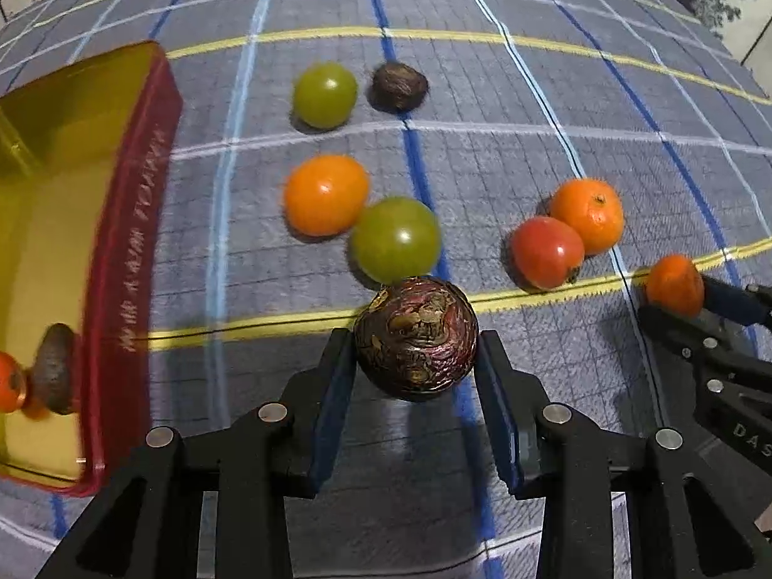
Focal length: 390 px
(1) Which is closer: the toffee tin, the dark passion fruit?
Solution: The dark passion fruit.
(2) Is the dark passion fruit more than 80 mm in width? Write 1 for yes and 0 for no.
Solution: 0
